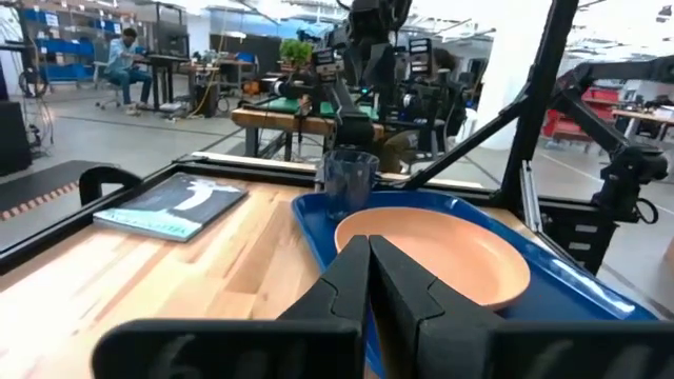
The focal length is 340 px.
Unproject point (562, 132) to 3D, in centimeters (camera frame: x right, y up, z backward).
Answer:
(330.6, 89.6, -500.5)

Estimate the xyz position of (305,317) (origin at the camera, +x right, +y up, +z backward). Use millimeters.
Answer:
(-6, -21, -58)

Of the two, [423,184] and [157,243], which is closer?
[157,243]

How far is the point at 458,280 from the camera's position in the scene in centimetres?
43.7

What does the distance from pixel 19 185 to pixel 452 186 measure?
9.623 ft

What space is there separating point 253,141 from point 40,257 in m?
1.36

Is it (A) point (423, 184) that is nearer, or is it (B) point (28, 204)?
(A) point (423, 184)

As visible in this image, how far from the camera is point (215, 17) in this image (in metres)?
4.65

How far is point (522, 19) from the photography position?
13.769 ft

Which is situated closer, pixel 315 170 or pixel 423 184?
pixel 423 184

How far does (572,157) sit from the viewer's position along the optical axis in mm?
4664

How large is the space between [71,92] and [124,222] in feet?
18.84

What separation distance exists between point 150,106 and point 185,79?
2.311ft

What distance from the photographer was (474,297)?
406 mm

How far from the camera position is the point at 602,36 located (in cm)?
399.5

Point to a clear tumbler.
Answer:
(350, 182)

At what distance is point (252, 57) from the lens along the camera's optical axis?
479.4 centimetres

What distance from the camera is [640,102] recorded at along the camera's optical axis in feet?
13.56
